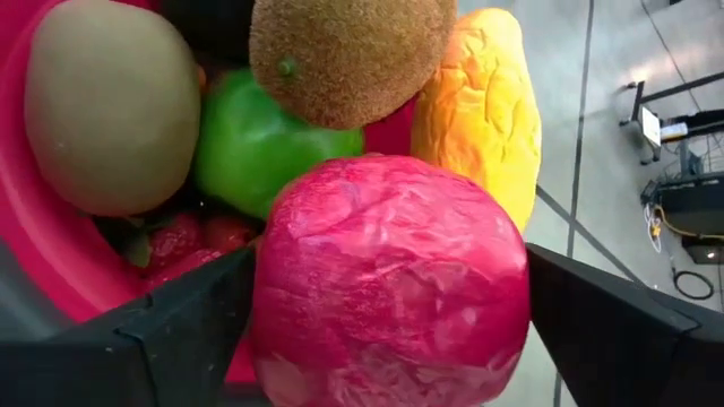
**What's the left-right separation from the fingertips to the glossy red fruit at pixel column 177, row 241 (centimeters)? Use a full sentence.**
The off-center distance of the glossy red fruit at pixel column 177, row 241 from the gripper centerline is 8.2 centimeters left.

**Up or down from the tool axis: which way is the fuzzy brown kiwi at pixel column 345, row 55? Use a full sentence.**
For pointing at the fuzzy brown kiwi at pixel column 345, row 55, the required vertical shift in the gripper's own frame is up.

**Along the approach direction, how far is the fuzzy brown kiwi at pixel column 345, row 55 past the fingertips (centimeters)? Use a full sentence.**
Projected onto the approach axis, the distance from the fingertips to the fuzzy brown kiwi at pixel column 345, row 55 comes to 1.2 centimeters.

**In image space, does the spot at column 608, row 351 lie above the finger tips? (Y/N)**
N.

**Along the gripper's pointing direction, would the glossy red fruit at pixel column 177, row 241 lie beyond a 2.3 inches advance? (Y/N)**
N

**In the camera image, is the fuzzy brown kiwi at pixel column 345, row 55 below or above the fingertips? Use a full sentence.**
In the camera image, the fuzzy brown kiwi at pixel column 345, row 55 is above the fingertips.

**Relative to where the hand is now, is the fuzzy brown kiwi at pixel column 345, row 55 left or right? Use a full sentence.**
The fuzzy brown kiwi at pixel column 345, row 55 is positioned to the gripper's left.

